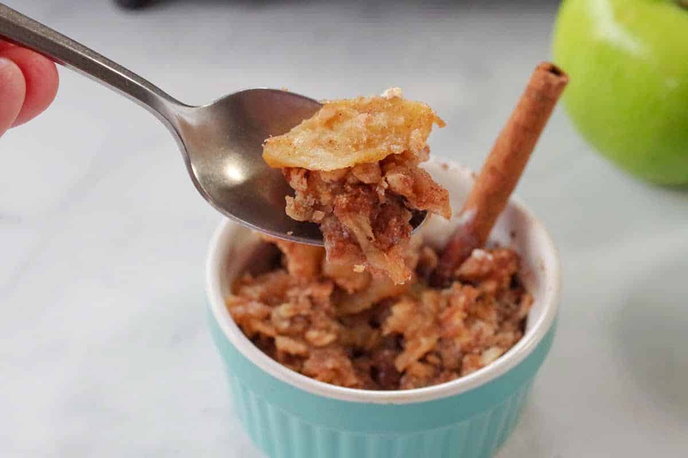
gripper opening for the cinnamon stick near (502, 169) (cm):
1.0
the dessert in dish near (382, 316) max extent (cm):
7.5
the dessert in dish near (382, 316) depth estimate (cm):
30.3
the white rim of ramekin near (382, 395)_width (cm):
7.8
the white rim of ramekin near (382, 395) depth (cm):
26.7
